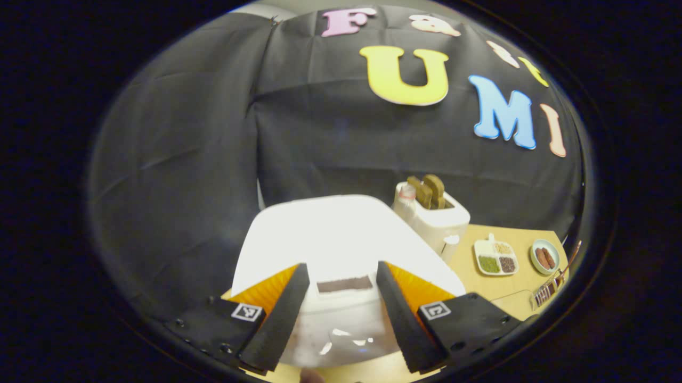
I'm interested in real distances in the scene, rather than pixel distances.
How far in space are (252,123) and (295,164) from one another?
33.1cm

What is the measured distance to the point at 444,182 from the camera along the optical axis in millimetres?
589

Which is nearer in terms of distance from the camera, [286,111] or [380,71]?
[380,71]

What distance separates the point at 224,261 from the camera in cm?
60.1

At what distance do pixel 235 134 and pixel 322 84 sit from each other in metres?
0.45

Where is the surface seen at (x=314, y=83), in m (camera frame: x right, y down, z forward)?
(-0.113, -0.519, 0.554)

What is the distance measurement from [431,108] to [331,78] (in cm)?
41.1

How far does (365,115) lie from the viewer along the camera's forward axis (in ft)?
1.86

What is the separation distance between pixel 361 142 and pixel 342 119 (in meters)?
0.13

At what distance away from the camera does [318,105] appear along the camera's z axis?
59.2 cm

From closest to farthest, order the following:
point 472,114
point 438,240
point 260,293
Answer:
point 260,293
point 438,240
point 472,114

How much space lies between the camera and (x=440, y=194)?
1.184ft

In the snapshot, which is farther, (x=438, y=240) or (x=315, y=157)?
(x=315, y=157)

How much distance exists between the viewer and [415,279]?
106 mm

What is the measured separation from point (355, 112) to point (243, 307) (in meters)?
0.67

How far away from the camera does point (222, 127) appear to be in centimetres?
54.1

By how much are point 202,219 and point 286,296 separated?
2.215 feet

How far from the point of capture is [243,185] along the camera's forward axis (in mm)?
699

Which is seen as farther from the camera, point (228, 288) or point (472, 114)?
point (228, 288)

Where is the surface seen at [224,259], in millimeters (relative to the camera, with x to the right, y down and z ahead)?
(-548, 348, 600)

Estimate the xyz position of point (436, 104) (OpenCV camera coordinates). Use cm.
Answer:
(34.5, -37.2, 46.9)

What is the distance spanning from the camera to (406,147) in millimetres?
579

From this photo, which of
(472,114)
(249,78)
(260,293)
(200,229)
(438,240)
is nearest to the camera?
(260,293)
